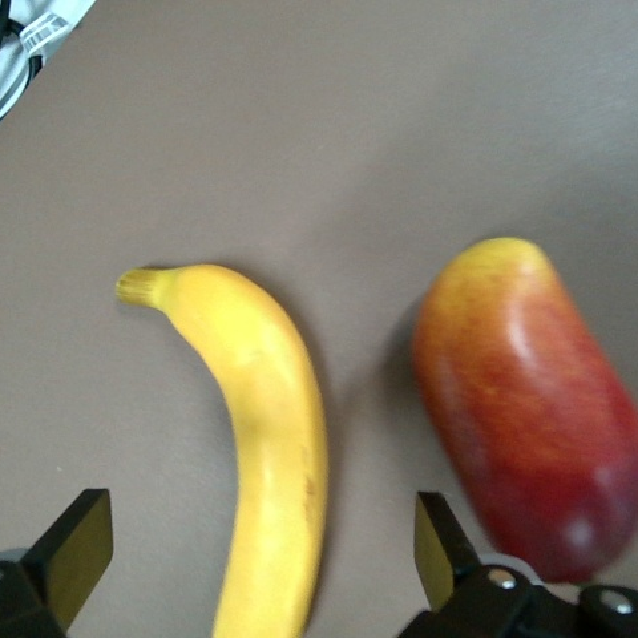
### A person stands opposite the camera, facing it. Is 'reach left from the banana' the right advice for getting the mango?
Yes

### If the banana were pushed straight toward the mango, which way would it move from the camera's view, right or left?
Right

